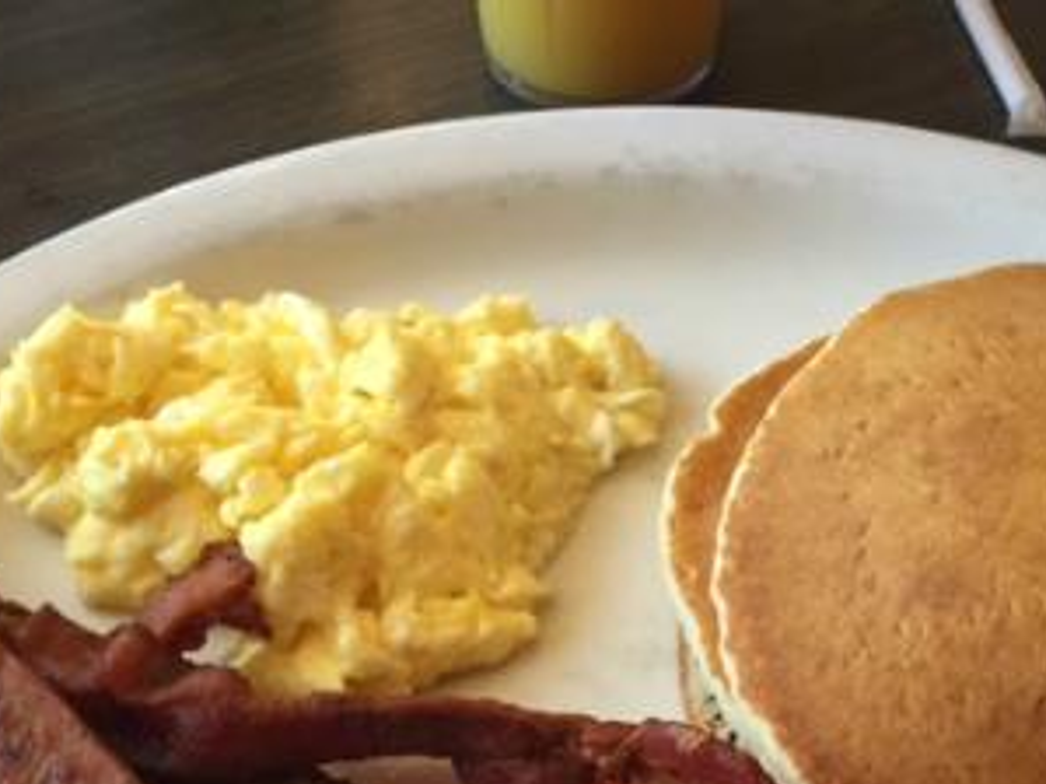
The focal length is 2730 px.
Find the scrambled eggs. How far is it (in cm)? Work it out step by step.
Location: (323, 467)
Endpoints: (1, 446), (652, 439)
Apparent size = √((652 − 1)² + (446 − 439)²) = 651 px
Real size ≈ 11.2 cm
Depth = focal length × real size ÷ apparent size = 2730 × 11.2 ÷ 651 = 47.0 cm
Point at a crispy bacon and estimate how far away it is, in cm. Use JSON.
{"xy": [547, 761], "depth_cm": 43.1}
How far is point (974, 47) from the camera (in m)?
0.593
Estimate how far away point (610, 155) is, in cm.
52.5
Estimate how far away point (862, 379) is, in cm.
45.9
